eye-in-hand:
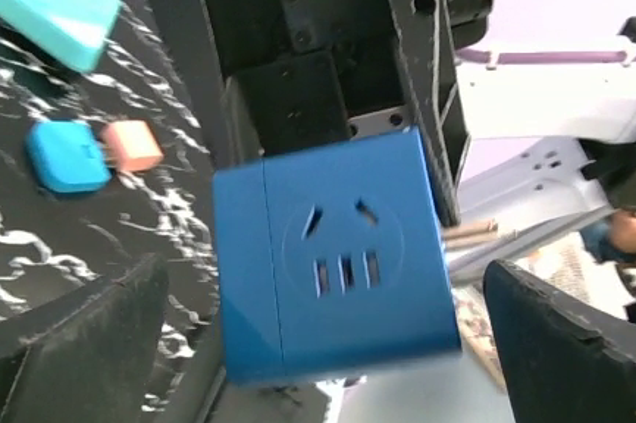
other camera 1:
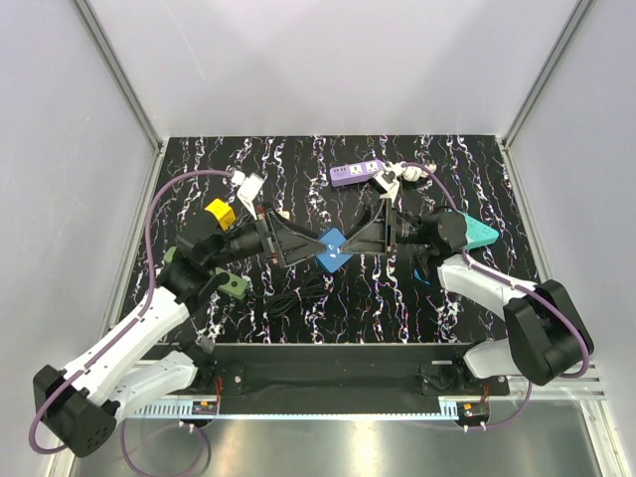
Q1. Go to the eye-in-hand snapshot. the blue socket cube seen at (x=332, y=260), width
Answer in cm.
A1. 5.3 cm.

